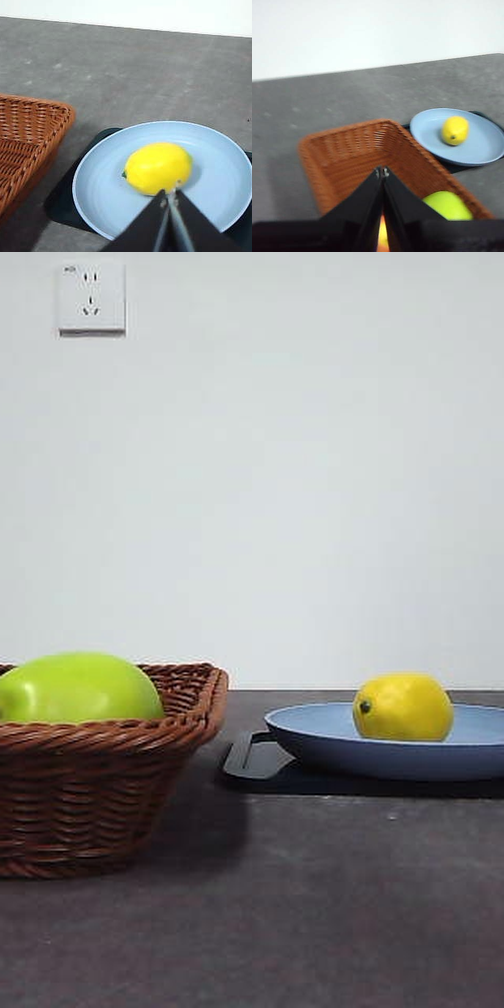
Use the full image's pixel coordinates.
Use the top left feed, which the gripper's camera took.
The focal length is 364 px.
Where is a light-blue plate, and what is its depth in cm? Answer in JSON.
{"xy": [228, 169], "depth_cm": 42.5}
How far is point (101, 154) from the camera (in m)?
0.44
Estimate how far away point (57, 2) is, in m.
0.83
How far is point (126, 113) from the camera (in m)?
0.55
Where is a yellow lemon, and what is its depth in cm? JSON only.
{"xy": [157, 166], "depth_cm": 37.7}
